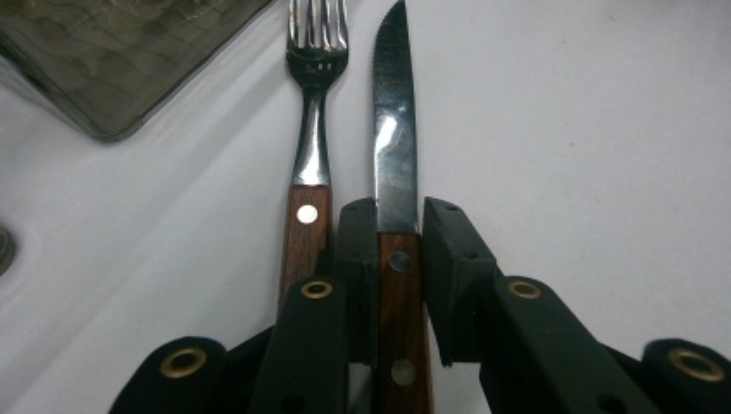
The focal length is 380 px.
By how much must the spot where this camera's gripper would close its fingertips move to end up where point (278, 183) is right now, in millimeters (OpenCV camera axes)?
(-38, -15, 8)

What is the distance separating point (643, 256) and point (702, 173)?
4.2 cm

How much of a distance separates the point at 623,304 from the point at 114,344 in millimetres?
141

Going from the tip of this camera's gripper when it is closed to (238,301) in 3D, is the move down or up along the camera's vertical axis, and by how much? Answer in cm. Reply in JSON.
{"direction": "down", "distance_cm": 1.9}

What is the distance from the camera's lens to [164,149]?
12.7cm

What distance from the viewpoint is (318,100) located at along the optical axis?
0.438ft

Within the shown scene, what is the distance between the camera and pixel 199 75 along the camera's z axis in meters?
0.142

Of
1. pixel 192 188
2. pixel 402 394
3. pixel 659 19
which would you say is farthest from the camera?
pixel 659 19

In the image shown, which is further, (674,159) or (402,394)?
(674,159)

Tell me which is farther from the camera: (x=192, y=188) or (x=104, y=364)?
(x=192, y=188)

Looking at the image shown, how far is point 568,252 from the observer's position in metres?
0.113

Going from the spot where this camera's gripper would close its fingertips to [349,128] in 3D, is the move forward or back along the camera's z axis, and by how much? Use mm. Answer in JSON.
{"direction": "forward", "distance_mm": 18}

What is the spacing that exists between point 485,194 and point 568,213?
2.6cm

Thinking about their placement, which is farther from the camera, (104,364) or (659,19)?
(659,19)

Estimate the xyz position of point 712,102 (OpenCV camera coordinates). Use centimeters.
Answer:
(13.0, -3.9, 13.9)

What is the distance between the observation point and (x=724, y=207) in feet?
0.393

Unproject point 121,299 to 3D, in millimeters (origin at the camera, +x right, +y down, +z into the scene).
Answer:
(-69, 26, 105)

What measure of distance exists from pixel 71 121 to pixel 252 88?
5.8cm

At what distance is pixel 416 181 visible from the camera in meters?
0.103

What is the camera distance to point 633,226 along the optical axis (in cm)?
11.7

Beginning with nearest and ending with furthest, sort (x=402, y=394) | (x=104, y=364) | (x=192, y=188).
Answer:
1. (x=402, y=394)
2. (x=104, y=364)
3. (x=192, y=188)

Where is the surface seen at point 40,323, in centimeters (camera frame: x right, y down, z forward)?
(-8.9, 3.2, 10.2)

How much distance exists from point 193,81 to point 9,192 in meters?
0.068

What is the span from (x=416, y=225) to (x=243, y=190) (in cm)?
5.9

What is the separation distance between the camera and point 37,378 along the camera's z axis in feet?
0.314

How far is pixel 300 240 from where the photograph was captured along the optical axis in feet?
0.340

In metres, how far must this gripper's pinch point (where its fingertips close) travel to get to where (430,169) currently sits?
0.026
